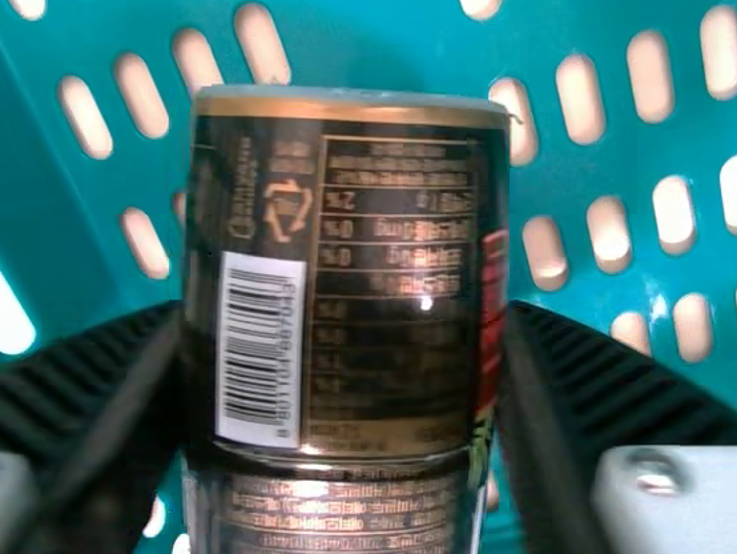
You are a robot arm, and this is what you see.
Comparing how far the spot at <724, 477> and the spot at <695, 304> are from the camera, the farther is the spot at <695, 304>.
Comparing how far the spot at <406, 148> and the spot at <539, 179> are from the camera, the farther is the spot at <539, 179>.
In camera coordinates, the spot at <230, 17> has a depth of 131 mm.
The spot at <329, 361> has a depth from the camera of 83 mm.
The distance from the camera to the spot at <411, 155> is 81 mm.
